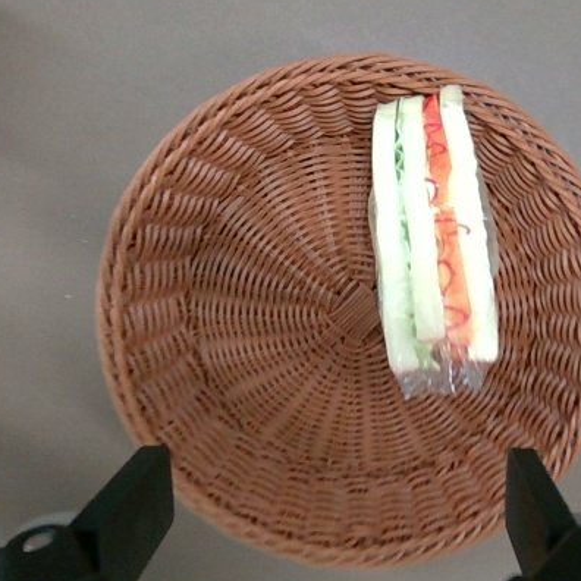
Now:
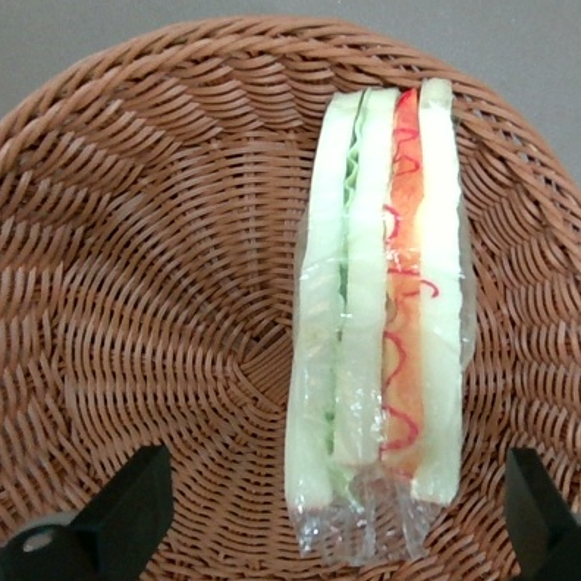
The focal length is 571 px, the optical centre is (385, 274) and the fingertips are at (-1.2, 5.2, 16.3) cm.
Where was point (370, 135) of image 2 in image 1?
[408, 131]
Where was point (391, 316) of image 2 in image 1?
[440, 250]
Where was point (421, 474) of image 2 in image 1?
[474, 344]
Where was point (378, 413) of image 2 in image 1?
[442, 309]
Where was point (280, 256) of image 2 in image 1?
[349, 228]
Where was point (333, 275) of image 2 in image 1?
[398, 228]
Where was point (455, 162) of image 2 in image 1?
[470, 142]
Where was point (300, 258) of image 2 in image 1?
[372, 222]
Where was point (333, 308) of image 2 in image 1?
[402, 249]
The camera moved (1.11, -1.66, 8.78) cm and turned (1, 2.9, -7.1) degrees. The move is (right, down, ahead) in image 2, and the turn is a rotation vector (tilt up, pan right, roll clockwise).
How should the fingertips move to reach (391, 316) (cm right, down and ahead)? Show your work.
Same point in image 1: (440, 250)
Lens distortion: small
Without the rotation = (440, 250) rotated by (-1, -2.9, 7.1) degrees = (413, 265)
Parallax in y = 265 - 316 = -51 px
Pixels from centre = 265 - 274 = -9 px
Depth = (focal length * move down - pixels from centre * move ahead) / parallax = (571 * (-1.66) - (-9) * 8.78) / (-51) = (-947.86 - (-79.02)) / (-51) = -868.84 / (-51) = 17.0 cm
Right of the camera = (x - centre x) * depth / focal length = (391 - 385) * 17.0 / 571 = 0.2 cm
Down from the camera = (y - centre y) * depth / focal length = (316 - 274) * 17.0 / 571 = 1.3 cm
From the fingertips = (right, down, depth) - fingertips = (0.2, 1.3, 17.0) - (-1.2, 5.2, 16.3) = (1.4, -3.9, 0.7) cm
If I closed now, would that point be between the fingertips? no
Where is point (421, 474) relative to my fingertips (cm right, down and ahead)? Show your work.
Same point in image 1: (474, 344)
Lens distortion: small
Without the rotation = (474, 344) rotated by (-1, -2.9, 7.1) degrees = (435, 362)
Parallax in y = 362 - 474 = -112 px
Pixels from centre = 362 - 274 = 88 px
Depth = (focal length * move down - pixels from centre * move ahead) / parallax = (571 * (-1.66) - 88 * 8.78) / (-112) = (-947.86 - 772.64) / (-112) = -1720.5 / (-112) = 15.4 cm
Right of the camera = (x - centre x) * depth / focal length = (421 - 385) * 15.4 / 571 = 1.0 cm
Down from the camera = (y - centre y) * depth / focal length = (474 - 274) * 15.4 / 571 = 5.4 cm
From the fingertips = (right, down, depth) - fingertips = (1.0, 5.4, 15.4) - (-1.2, 5.2, 16.3) = (2.2, 0.2, -0.9) cm
If I closed now, would that point be between the fingertips? maybe
